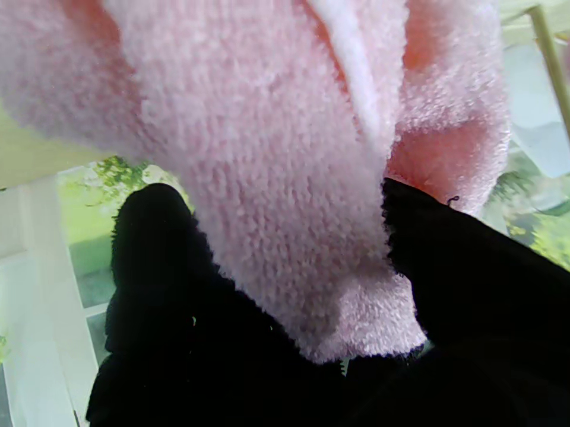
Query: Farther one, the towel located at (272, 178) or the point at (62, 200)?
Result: the point at (62, 200)
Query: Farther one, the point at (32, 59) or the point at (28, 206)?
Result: the point at (28, 206)
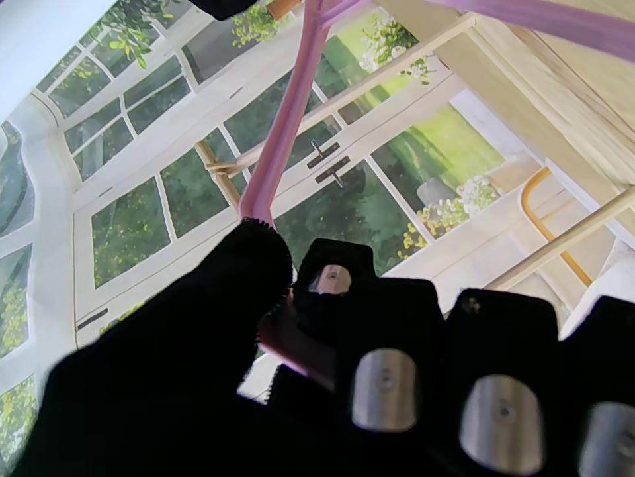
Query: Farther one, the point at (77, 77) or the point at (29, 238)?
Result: the point at (77, 77)
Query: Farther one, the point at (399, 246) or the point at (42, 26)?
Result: the point at (42, 26)
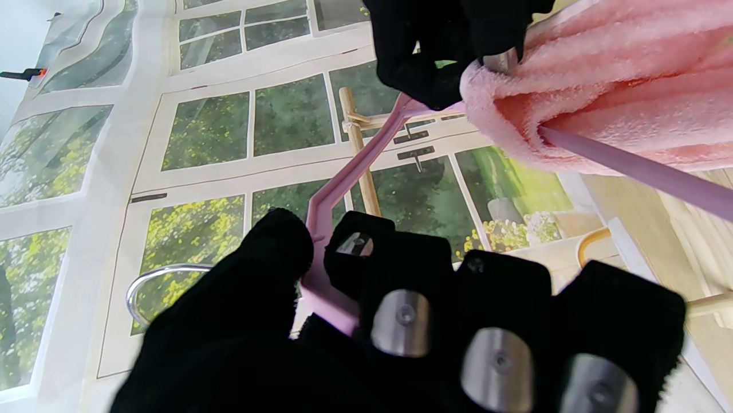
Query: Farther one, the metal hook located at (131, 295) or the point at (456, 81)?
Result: the metal hook located at (131, 295)
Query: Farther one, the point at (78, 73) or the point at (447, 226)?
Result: the point at (78, 73)
